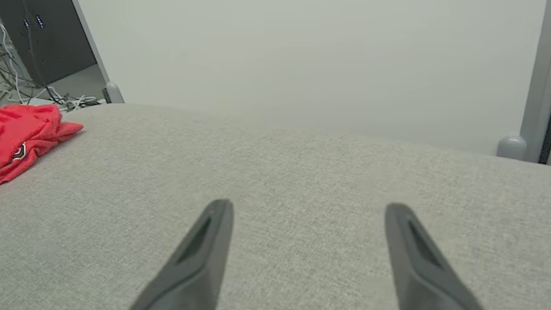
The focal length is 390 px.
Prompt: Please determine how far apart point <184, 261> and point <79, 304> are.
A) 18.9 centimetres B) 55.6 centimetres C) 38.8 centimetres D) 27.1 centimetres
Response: A

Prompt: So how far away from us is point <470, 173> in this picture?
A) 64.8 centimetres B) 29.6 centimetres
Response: B

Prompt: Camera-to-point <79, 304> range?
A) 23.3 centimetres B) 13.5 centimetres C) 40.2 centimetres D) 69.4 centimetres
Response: A

